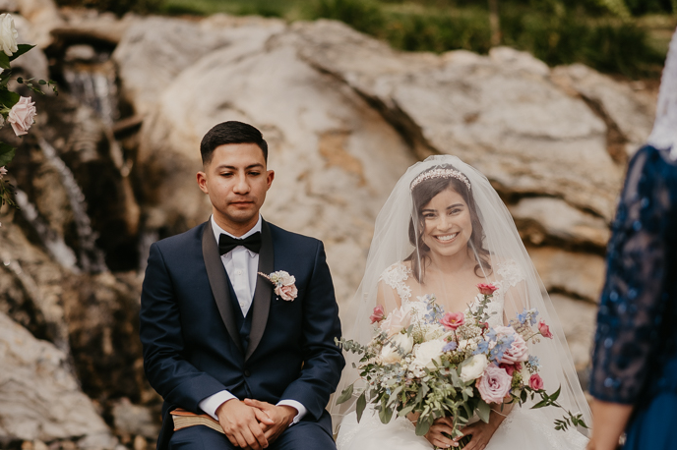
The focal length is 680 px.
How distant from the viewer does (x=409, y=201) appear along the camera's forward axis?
3417mm

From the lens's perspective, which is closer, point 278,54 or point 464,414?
point 464,414

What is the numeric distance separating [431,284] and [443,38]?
7.64m

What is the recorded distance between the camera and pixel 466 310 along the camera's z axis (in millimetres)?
2960

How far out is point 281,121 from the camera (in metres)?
7.45

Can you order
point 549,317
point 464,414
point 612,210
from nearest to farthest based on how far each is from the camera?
point 464,414 → point 549,317 → point 612,210

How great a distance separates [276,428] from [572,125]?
580 centimetres

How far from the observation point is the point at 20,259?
251 inches

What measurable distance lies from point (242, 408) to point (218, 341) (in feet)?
1.10

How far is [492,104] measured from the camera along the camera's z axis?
25.3ft

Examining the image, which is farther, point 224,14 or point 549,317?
point 224,14

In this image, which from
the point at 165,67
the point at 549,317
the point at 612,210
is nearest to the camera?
the point at 549,317

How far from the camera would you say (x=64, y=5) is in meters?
11.6

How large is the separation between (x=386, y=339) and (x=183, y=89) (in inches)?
227

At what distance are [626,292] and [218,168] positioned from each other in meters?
1.90

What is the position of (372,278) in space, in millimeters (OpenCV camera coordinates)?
(175, 276, 3489)

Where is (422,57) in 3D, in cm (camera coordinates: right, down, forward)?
(107, -213, 866)

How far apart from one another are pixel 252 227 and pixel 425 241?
34.2 inches

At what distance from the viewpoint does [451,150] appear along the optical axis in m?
7.36

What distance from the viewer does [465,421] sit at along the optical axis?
2.71 meters

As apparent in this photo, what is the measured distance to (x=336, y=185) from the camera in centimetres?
716

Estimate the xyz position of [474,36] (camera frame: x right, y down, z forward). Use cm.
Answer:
(207, -287, 1040)

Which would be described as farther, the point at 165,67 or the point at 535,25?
the point at 535,25
